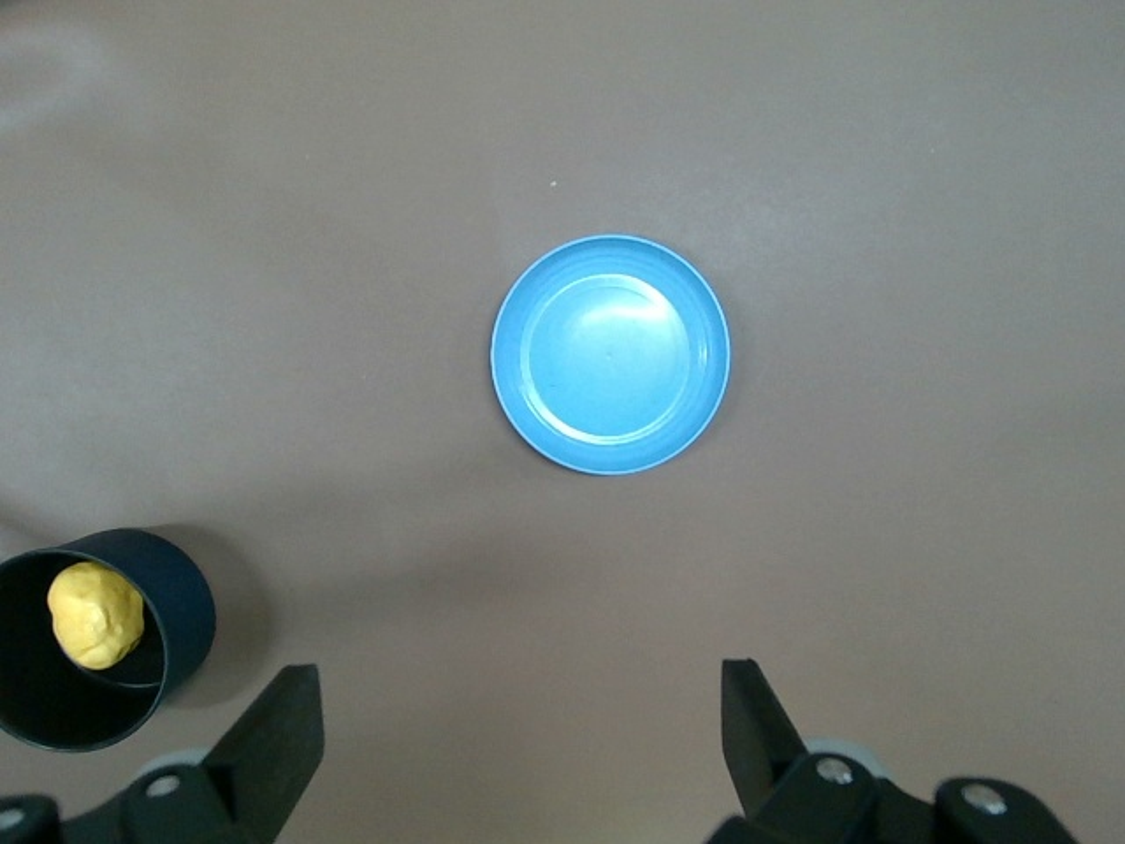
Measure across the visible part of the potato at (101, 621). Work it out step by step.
Physical size ≈ 8.8 cm
Opposite edges: (56, 576), (130, 651)
Size in the image = √((130 − 56)² + (651 − 576)²) = 105 px
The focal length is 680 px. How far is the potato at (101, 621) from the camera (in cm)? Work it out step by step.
Distance from the camera = focal length × physical size / size in the image = 680 × 8.8 / 105 = 57.0 cm
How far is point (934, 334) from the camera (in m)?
0.576
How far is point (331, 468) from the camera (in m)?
0.604
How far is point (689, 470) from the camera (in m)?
0.595
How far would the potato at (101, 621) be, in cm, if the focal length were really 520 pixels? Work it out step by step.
Distance from the camera = focal length × physical size / size in the image = 520 × 8.8 / 105 = 43.6 cm
